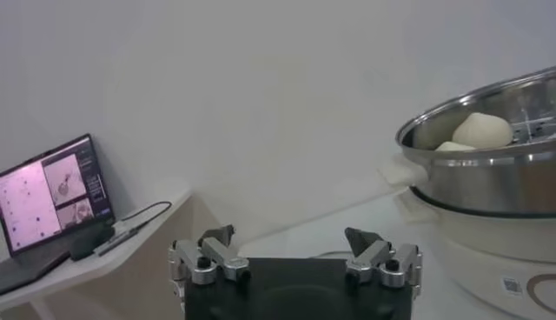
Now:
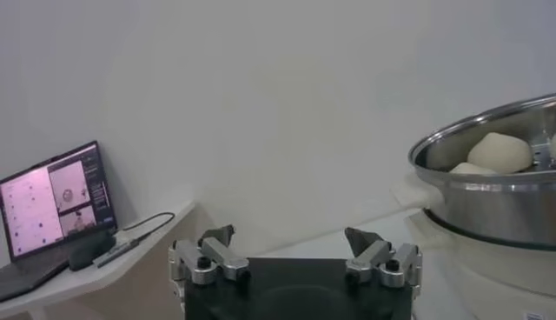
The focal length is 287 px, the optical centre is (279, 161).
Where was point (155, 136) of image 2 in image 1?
[148, 127]
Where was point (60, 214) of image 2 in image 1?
[57, 207]
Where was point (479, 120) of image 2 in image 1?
[462, 101]
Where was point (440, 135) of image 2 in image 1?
[425, 116]
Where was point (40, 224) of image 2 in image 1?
[37, 218]
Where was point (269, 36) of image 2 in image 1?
[258, 24]
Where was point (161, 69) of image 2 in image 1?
[151, 59]
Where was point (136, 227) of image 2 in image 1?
[134, 217]
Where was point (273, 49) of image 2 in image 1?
[262, 36]
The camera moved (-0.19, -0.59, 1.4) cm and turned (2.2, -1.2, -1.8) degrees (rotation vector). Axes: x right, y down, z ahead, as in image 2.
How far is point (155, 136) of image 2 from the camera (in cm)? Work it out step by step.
Match in image 1: (148, 127)
Lens distortion: small
Without the rotation = (148, 127) rotated by (-2.2, 1.2, 1.8) degrees = (157, 134)
Parallax in x = 157 - 155 = 2 px, too small to triangulate
Depth: about 76.0 cm
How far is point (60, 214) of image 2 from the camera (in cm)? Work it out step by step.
Match in image 1: (57, 207)
Lens distortion: small
Without the rotation = (57, 207) rotated by (-2.2, 1.2, 1.8) degrees = (64, 211)
Parallax in x = 64 - 60 = 4 px, too small to triangulate
Depth: about 77.7 cm
